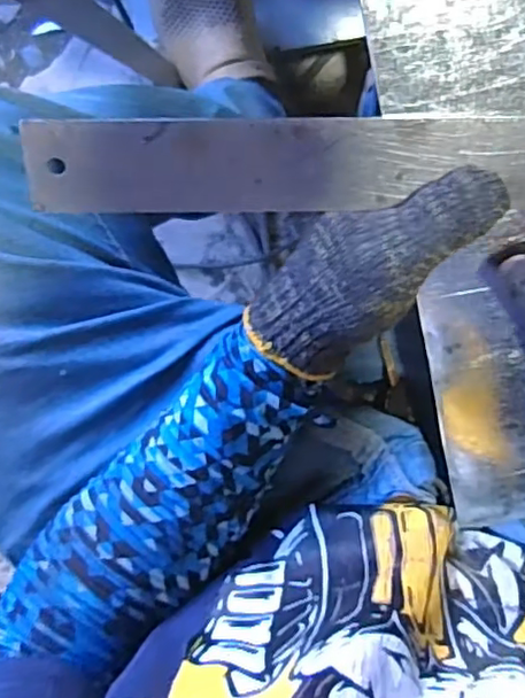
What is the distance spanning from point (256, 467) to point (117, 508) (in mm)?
70

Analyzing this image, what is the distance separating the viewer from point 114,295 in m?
0.400

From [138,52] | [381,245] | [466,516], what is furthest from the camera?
[138,52]

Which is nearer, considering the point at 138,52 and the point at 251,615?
the point at 251,615

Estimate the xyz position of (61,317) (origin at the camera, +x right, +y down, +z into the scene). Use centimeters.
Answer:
(-10.9, -2.1, 39.3)

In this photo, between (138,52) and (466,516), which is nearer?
(466,516)

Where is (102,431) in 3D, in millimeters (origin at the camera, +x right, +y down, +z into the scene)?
(-88, 42, 412)

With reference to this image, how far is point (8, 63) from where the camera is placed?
2.953 feet

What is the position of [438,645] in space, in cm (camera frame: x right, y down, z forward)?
(8.2, 13.2, 33.0)

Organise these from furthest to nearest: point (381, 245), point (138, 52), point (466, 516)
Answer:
point (138, 52) > point (466, 516) > point (381, 245)

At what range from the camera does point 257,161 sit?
0.972 feet

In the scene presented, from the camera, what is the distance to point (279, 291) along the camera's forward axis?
33.2 centimetres

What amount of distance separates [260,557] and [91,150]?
231 millimetres

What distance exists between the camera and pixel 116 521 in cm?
36.0

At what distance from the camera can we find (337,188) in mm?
296

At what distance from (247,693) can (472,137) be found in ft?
0.851

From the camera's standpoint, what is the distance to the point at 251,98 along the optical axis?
65.3 centimetres

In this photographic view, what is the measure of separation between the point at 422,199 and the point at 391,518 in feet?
0.603

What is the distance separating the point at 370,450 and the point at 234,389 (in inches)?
4.25

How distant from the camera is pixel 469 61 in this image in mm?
268

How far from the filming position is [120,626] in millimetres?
363

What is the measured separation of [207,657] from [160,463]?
9.0 cm
